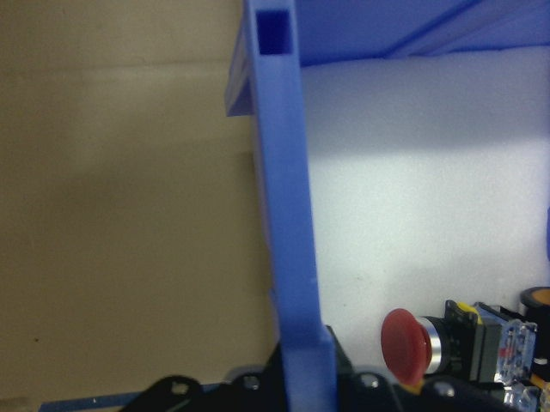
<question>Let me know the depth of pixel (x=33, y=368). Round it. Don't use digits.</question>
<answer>twelve inches</answer>
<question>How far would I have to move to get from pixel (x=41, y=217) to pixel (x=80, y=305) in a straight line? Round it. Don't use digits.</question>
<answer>three inches</answer>
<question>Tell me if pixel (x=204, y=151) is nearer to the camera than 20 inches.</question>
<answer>yes</answer>
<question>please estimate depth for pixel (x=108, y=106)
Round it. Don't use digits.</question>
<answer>eleven inches</answer>
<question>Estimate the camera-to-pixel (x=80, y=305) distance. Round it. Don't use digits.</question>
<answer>eleven inches</answer>
